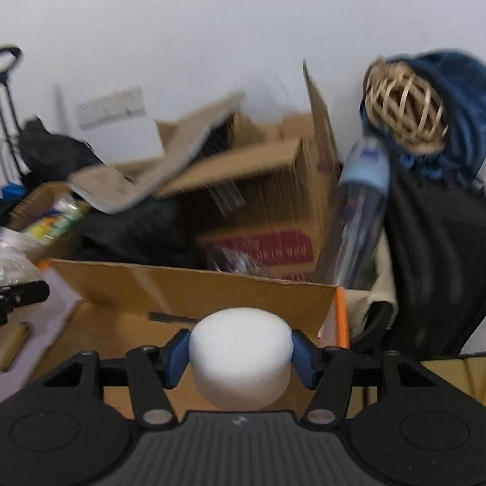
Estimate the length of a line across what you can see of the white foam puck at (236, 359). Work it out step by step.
Real span ≈ 4.4 cm
Edge pixels: (190, 359), (291, 359)
Span in the image = 291 - 190 = 101 px
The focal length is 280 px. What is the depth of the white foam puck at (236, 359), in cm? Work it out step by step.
Distance from the camera = focal length * real span / span in the image = 280 * 4.4 / 101 = 12.2 cm
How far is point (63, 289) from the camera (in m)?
0.297
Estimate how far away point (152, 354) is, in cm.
9.5
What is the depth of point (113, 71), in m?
0.575
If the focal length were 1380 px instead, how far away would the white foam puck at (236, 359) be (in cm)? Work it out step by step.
Distance from the camera = focal length * real span / span in the image = 1380 * 4.4 / 101 = 60.1 cm
